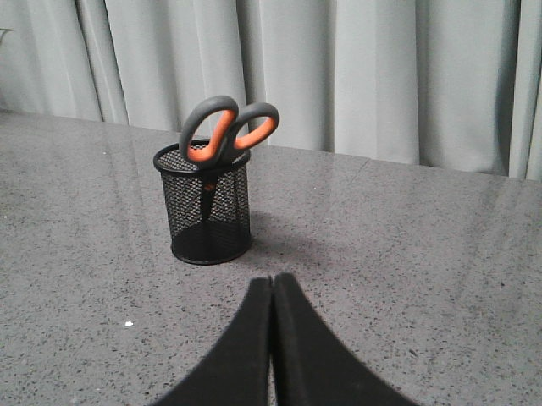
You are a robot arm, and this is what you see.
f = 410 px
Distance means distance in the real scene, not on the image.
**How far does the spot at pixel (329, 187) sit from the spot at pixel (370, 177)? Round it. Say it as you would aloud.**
Three inches

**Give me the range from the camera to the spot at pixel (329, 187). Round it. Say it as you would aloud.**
Twenty-one inches

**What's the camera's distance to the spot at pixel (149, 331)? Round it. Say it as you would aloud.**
Twelve inches

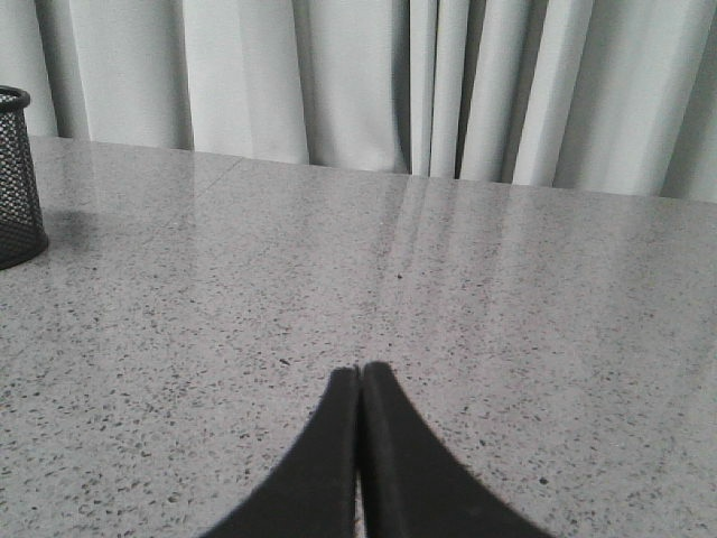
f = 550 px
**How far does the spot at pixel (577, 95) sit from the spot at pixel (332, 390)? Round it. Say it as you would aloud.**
Twenty-three inches

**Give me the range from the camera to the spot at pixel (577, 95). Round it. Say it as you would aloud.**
Twenty-four inches

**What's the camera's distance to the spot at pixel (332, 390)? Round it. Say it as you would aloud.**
Four inches

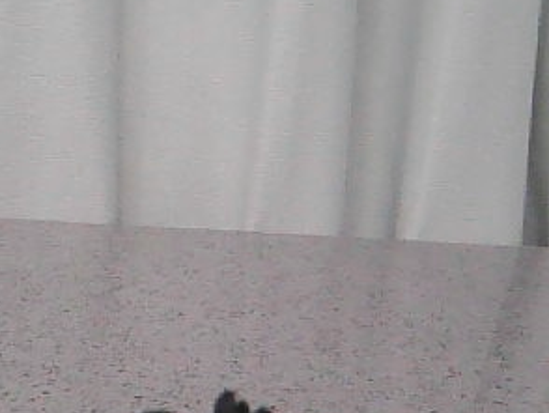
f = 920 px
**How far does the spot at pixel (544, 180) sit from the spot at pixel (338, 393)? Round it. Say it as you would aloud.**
Thirteen inches

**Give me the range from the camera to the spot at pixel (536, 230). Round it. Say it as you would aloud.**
Twenty-seven inches

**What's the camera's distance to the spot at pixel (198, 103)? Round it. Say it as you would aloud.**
Twenty-four inches

